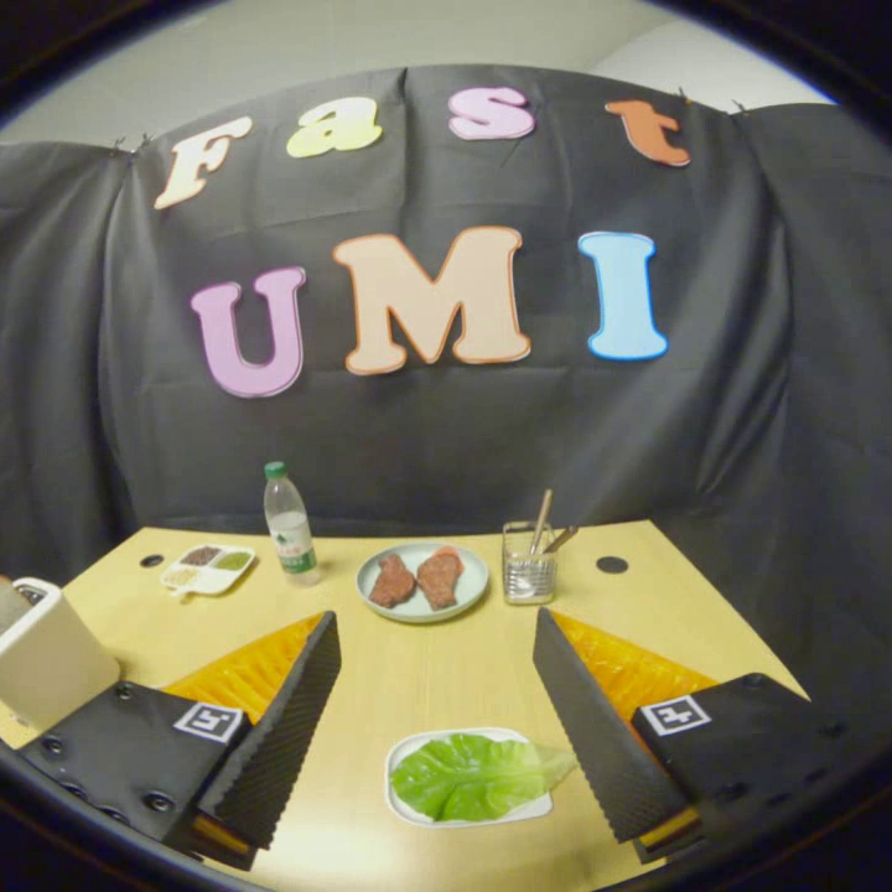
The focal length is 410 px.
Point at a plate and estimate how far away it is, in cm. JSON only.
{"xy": [410, 611], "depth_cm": 55.3}
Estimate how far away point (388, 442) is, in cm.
83.5
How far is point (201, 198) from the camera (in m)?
0.645
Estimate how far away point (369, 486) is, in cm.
87.0
